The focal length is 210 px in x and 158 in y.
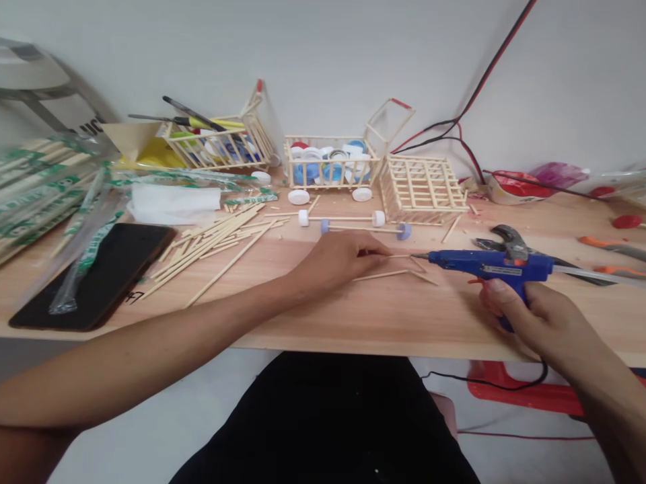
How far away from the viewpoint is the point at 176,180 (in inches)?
13.15

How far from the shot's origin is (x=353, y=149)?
0.322m

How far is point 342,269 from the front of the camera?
0.683 feet

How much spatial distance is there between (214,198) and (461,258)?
0.342m

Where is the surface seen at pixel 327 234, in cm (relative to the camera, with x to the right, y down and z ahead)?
(0.5, -1.1, 23.3)

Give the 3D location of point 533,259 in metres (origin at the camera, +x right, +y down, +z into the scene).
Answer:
(0.186, 0.021, 0.174)

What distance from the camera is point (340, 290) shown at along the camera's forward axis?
0.841 feet

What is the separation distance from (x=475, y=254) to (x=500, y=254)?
2.1cm

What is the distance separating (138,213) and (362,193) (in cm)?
32.0

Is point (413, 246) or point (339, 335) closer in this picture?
point (339, 335)

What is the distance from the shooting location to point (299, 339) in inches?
8.49

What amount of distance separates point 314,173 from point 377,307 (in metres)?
0.257

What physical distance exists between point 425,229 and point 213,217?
12.71 inches

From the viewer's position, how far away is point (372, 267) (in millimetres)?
252

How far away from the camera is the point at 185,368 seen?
184mm

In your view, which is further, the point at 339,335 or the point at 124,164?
the point at 124,164

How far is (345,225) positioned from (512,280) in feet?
0.715

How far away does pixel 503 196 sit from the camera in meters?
0.351

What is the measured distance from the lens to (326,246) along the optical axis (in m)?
0.219

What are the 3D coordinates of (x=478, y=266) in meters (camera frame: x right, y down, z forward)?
(0.156, 0.032, 0.200)
